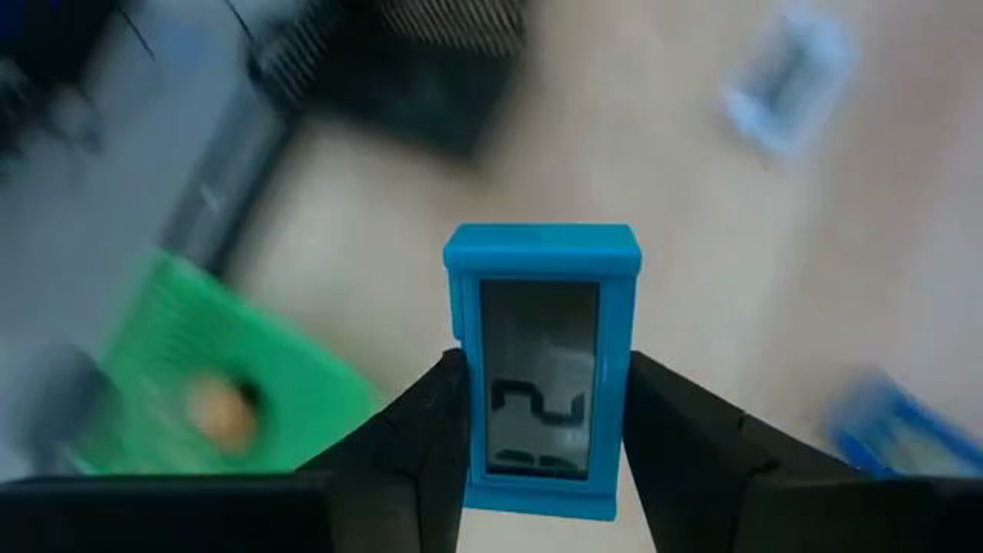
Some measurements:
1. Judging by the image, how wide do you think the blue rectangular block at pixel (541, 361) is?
1.2 in
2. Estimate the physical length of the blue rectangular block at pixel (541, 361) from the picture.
2.3 in
